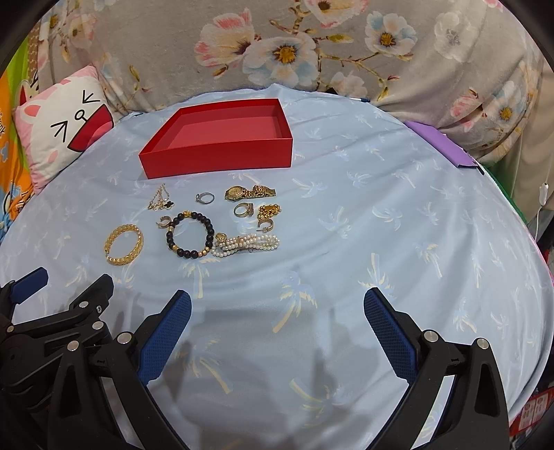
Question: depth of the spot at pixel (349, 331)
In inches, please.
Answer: 6.4 inches

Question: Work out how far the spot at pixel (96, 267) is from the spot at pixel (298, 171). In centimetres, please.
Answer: 31.2 centimetres

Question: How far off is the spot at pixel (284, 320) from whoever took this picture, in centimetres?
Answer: 16.9 centimetres

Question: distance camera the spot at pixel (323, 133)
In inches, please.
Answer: 16.4 inches

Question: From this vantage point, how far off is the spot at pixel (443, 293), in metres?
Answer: 0.181 metres

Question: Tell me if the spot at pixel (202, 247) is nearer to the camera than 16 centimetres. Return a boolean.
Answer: false

